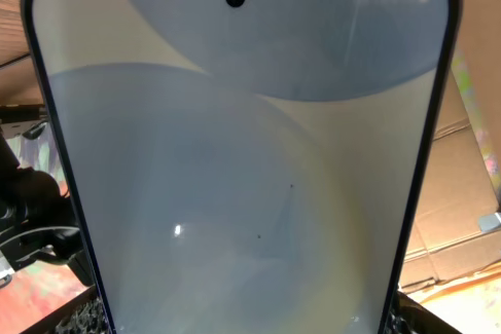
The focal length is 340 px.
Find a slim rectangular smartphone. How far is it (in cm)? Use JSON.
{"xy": [242, 206], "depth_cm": 7.1}
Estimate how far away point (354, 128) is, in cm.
6.4
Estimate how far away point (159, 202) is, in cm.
7.2
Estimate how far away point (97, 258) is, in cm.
7.8
